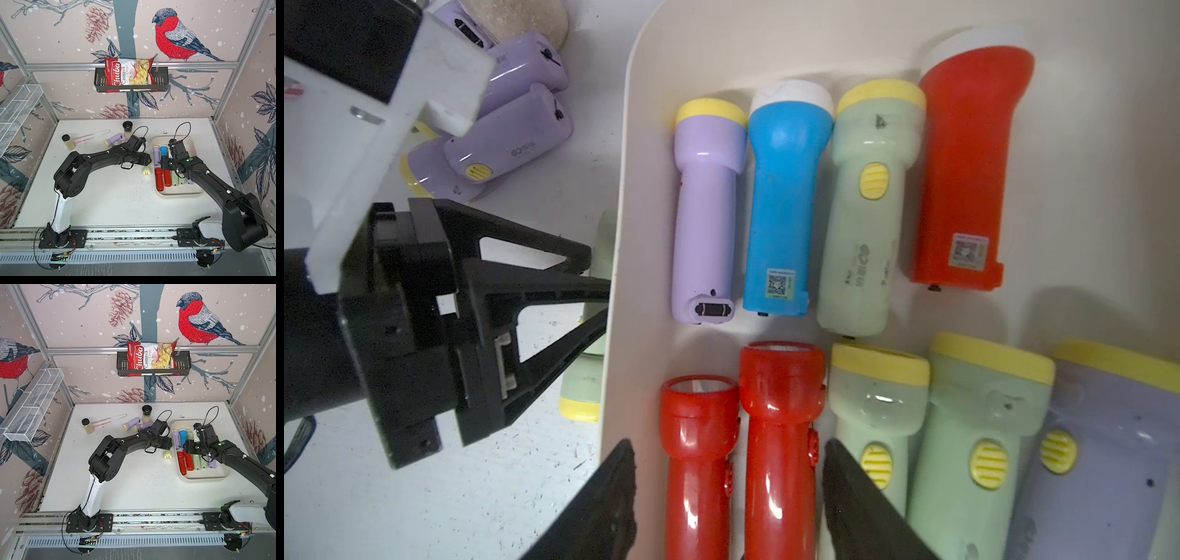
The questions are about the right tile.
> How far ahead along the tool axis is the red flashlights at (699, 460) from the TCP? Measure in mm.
41
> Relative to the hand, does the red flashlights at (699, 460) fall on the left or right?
left
